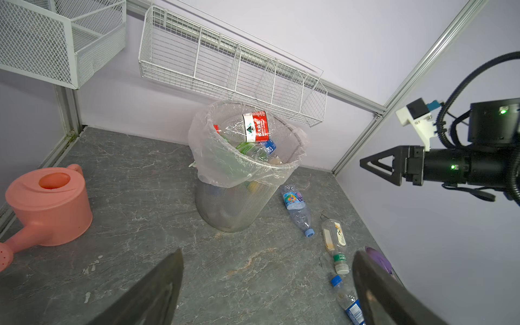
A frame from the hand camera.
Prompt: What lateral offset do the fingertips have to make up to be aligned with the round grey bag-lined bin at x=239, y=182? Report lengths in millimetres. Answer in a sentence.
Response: The side-to-side move that centers the gripper on the round grey bag-lined bin at x=239, y=182 is 47 mm left.

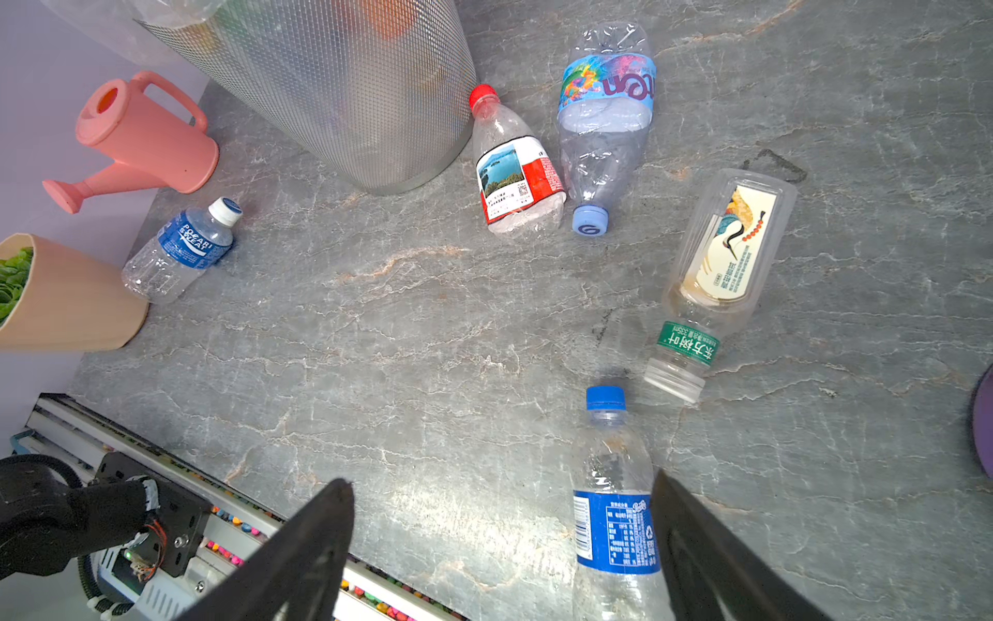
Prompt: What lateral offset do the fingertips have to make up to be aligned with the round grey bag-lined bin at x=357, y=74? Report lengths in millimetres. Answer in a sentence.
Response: The side-to-side move that centers the gripper on the round grey bag-lined bin at x=357, y=74 is 116 mm left.

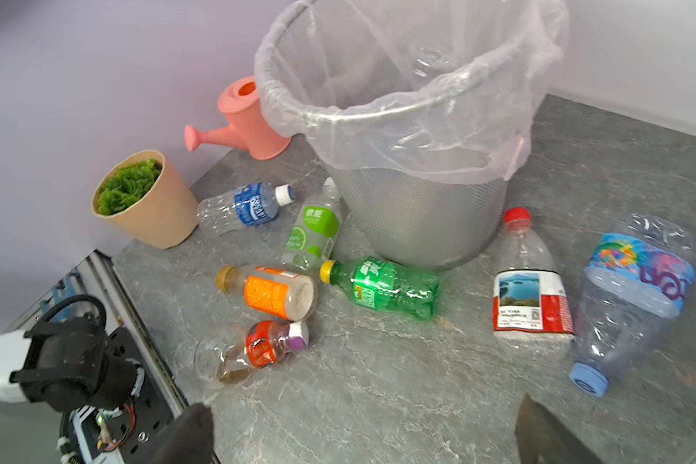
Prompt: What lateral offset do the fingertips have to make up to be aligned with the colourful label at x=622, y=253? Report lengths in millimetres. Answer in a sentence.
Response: The side-to-side move that centers the gripper on the colourful label at x=622, y=253 is 282 mm right.

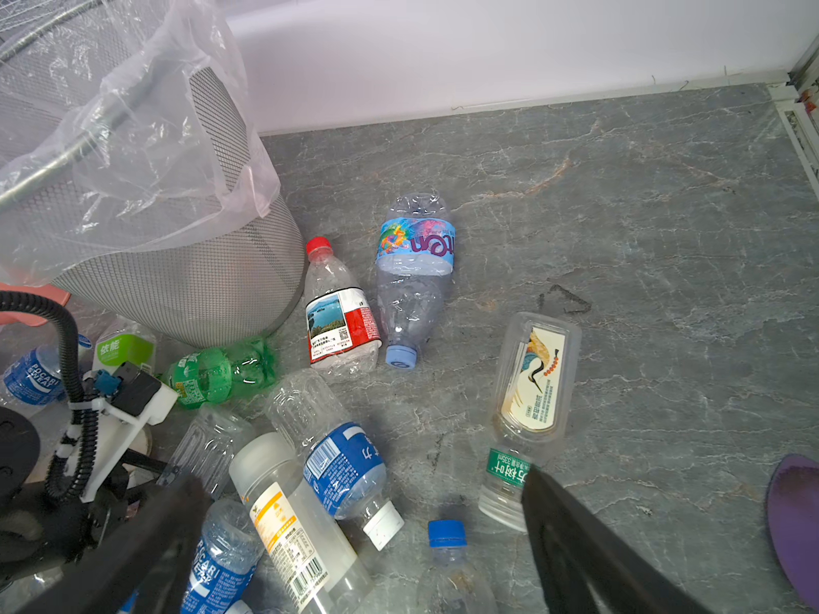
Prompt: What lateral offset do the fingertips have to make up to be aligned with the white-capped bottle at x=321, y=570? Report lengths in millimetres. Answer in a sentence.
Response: The side-to-side move that centers the gripper on the white-capped bottle at x=321, y=570 is 31 mm left.

